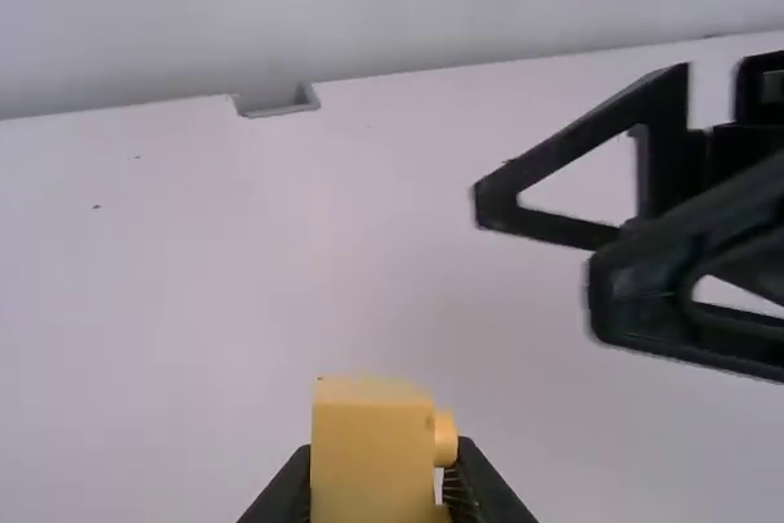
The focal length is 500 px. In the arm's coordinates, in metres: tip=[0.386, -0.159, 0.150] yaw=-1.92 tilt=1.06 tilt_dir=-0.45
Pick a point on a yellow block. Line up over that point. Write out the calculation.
Yellow block: at (372, 488)
Where the gripper would land: (385, 469)
Offset right in the picture ≈ -0.006 m
Offset up in the picture ≈ -0.007 m
Picture right, in the arm's axes = (cos(yaw), sin(yaw)) = (cos(-1.92), sin(-1.92)) = (-0.342, -0.940)
Picture up, in the arm's axes = (-sin(yaw), cos(yaw)) = (0.940, -0.342)
Move = offset right × picture right + offset up × picture up = -0.006 × (-0.342, -0.940) + (-0.007) × (0.940, -0.342) = (-0.005, 0.008) m
Target = tip + move = (0.386, -0.159) + (-0.005, 0.008) = (0.381, -0.151) m
Length of the move = √((-0.005)² + 0.008²) = 0.009 m
Lined up to begin with (within 0.02 m)? 0.009 < 0.02, so yes
